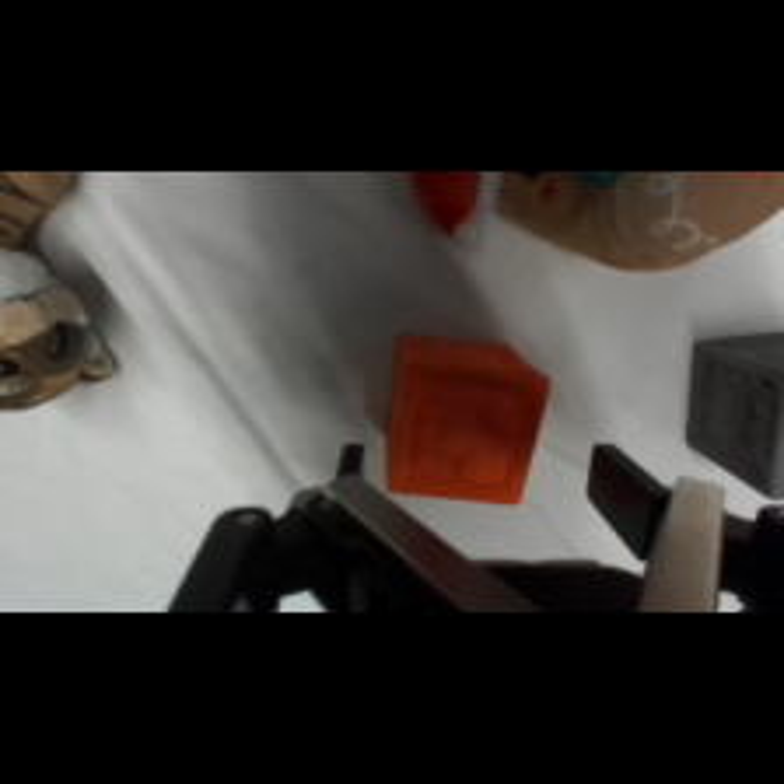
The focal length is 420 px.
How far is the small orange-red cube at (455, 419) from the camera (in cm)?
16.3
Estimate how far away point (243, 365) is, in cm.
20.5
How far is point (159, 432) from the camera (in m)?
0.215
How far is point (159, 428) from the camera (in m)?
0.214
